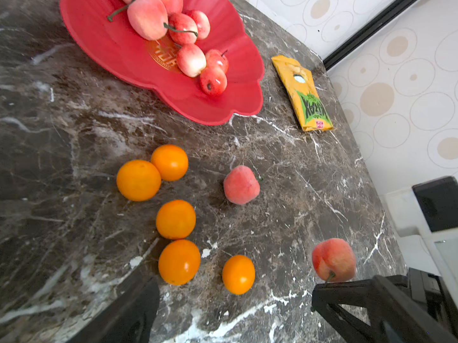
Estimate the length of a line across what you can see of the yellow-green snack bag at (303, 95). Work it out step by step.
Real size ~ 18.4 cm
Edges: (287, 57), (318, 129)
Size in pixels = sqrt((318 - 287)**2 + (129 - 57)**2) = 78 px
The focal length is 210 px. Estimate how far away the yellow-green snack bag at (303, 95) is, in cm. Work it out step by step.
Distance = focal length * real size / size in pixels = 210 * 18.4 / 78 = 49.5 cm
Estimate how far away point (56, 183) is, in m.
0.159
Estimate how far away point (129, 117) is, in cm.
21.4
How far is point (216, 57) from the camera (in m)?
0.293
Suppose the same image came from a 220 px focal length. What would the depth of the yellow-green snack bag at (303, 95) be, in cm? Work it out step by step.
Distance = focal length * real size / size in pixels = 220 * 18.4 / 78 = 51.9 cm
